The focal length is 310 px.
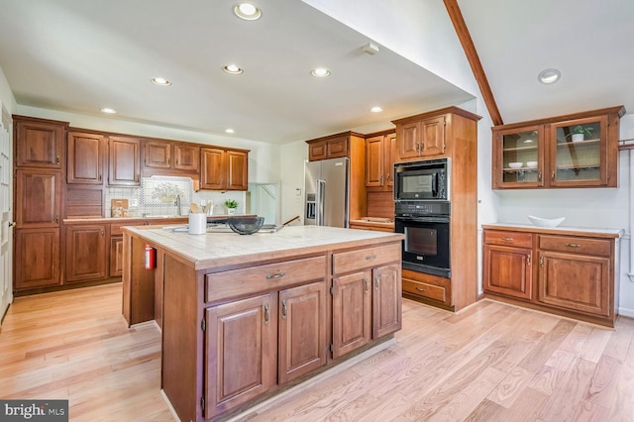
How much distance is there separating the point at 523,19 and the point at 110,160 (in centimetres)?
520

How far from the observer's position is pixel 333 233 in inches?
100

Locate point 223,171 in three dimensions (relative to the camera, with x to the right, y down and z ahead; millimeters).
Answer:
(-1680, -702, 5570)

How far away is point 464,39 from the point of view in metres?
3.17

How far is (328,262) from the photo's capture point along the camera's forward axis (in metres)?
1.99

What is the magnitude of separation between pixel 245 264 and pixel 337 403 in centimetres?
99

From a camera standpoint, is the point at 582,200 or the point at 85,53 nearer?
the point at 85,53

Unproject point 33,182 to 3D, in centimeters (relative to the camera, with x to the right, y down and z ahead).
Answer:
(-342, -34, 374)

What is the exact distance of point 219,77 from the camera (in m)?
3.04

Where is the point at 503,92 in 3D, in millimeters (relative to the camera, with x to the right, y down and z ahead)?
(2124, -1347, 3531)

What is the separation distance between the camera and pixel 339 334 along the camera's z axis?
2.07 metres

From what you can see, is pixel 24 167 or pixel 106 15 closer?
pixel 106 15

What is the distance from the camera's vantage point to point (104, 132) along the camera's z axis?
4340 millimetres

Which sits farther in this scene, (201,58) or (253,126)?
(253,126)

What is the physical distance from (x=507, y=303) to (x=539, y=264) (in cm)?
60

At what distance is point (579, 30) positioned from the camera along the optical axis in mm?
2715

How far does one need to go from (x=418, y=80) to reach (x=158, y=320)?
130 inches

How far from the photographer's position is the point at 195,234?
2223mm

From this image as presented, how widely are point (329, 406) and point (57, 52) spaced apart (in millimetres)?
3387

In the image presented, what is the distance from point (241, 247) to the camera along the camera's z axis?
1745 mm

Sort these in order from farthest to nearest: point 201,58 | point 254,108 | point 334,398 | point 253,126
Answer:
point 253,126
point 254,108
point 201,58
point 334,398

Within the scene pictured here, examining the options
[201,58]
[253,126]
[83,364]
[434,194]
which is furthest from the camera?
[253,126]

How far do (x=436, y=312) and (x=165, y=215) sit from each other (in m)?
4.40
